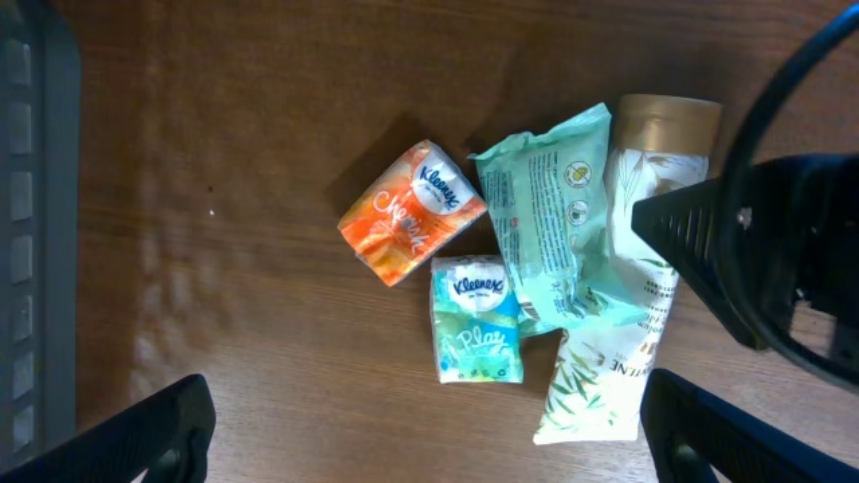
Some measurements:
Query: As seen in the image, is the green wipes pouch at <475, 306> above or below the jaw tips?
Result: above
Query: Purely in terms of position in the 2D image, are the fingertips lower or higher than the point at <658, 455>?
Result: higher
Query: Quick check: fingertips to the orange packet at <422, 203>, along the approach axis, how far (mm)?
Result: 163 mm
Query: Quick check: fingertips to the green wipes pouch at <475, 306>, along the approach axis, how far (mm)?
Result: 140 mm
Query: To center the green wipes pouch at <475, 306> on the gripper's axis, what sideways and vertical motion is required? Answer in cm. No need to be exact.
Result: right by 3 cm; down by 7 cm
